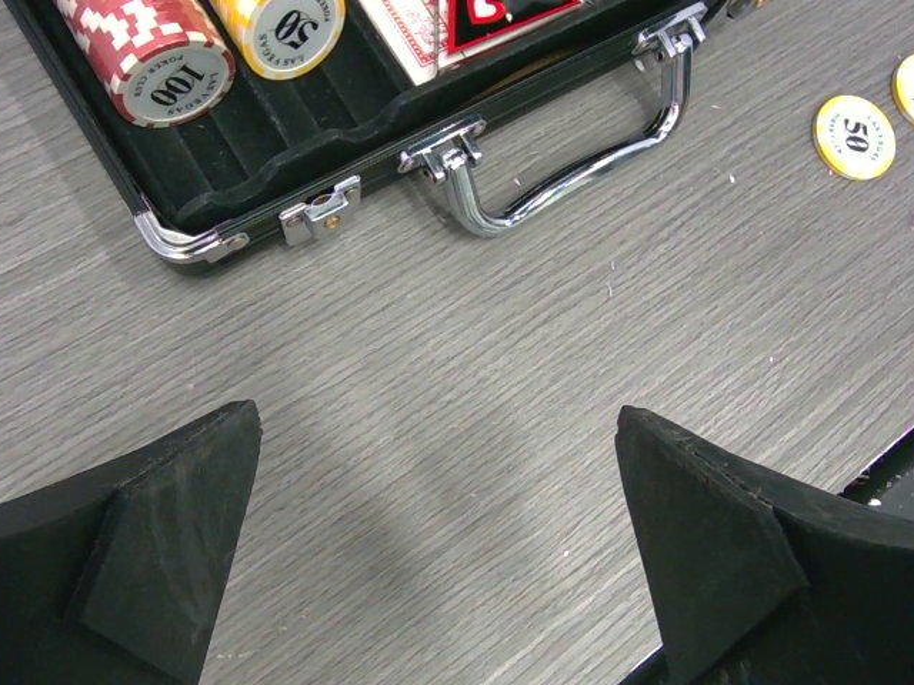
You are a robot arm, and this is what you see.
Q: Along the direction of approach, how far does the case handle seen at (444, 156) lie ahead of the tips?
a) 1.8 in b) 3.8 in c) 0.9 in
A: b
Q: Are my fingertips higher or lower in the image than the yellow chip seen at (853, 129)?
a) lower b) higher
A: a
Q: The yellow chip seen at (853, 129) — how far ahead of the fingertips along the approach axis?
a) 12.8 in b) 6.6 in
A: b
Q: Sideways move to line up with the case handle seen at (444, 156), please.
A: 0.1 in to the right
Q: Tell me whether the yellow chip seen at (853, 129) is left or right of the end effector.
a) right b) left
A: a
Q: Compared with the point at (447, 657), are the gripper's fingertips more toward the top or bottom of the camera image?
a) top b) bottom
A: a
